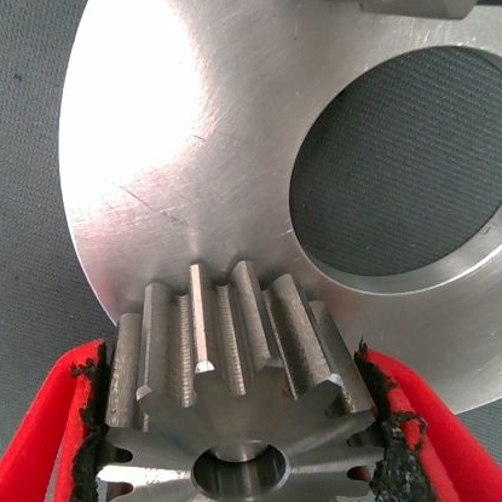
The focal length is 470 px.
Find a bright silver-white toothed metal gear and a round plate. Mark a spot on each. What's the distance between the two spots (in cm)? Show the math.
Bright silver-white toothed metal gear: pixel (240, 409), depth: about 7.3 cm
Round plate: pixel (209, 58), depth: about 8.2 cm
Offset across the image: about 5.8 cm
Depth offset = 8.2 - 7.3 = 0.9 cm
Straight-line distance = sqrt(offset across the image^2 + depth offset^2) = sqrt(5.8^2 + 0.9^2) = 5.9 cm
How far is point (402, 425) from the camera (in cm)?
7.2
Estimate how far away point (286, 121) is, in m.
0.09
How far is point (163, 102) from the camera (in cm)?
8.5
